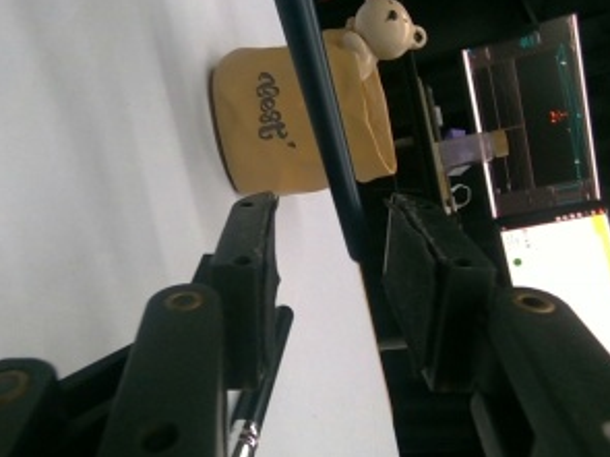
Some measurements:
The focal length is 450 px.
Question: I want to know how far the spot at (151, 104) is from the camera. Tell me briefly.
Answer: That's 18.0 centimetres.

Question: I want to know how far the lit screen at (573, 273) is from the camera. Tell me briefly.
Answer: That's 148.1 centimetres.

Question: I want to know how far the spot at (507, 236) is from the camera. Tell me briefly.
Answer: That's 156.3 centimetres.

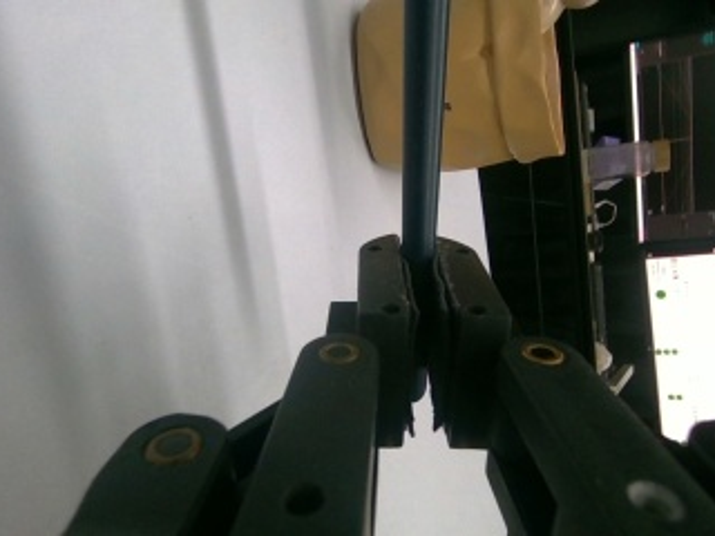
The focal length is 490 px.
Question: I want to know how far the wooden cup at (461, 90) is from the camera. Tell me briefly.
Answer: That's 18.5 centimetres.

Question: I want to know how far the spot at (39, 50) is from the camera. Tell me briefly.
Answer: That's 9.2 centimetres.

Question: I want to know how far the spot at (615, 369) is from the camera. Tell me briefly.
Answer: That's 167.0 centimetres.

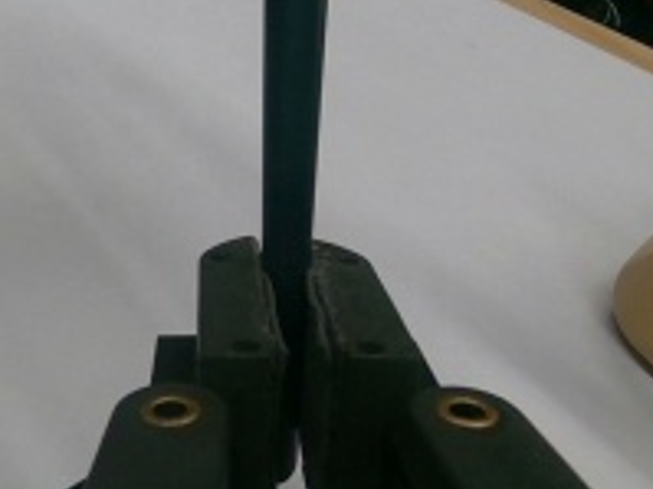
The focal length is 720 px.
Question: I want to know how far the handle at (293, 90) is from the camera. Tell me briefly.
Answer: That's 7.6 centimetres.

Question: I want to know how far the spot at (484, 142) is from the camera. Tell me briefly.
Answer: That's 31.4 centimetres.

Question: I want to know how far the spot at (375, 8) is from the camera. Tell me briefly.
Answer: That's 40.9 centimetres.

